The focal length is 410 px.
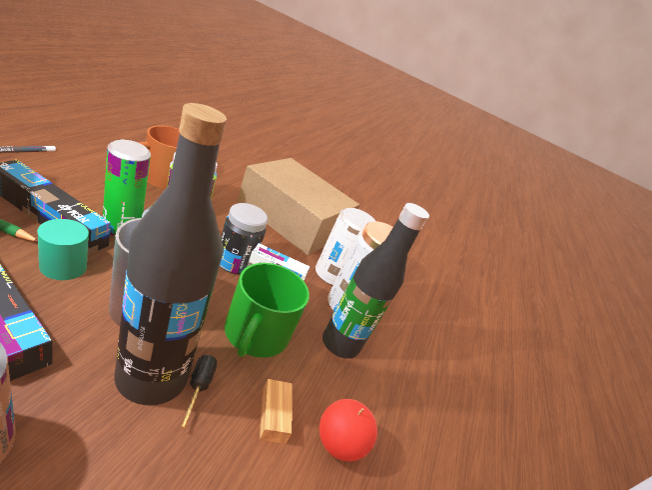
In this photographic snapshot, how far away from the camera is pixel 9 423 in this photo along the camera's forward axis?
321 millimetres

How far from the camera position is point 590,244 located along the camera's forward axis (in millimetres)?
1416

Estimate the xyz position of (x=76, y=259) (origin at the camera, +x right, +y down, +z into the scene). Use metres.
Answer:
(-0.306, 0.018, 0.497)

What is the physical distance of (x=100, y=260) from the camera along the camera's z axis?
1.811 feet

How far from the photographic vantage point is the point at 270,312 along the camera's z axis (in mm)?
476

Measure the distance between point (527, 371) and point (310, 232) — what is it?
443 millimetres

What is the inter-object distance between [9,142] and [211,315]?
0.484 m

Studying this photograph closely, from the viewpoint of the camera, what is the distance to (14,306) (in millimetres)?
408

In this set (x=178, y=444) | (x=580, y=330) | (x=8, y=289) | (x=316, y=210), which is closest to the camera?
(x=178, y=444)

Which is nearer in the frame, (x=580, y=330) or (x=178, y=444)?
(x=178, y=444)

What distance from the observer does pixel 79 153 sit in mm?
738

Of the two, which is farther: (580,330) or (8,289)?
(580,330)

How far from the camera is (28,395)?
38.1 cm

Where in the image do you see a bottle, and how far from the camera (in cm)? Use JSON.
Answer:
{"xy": [172, 269], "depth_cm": 32.0}

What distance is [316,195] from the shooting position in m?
0.768

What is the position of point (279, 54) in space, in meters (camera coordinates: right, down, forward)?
(-0.230, -0.921, 2.041)

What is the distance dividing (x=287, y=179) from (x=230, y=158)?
0.761ft

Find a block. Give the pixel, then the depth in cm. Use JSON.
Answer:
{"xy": [276, 412], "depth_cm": 44.0}

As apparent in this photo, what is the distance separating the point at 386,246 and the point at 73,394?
36.8 cm
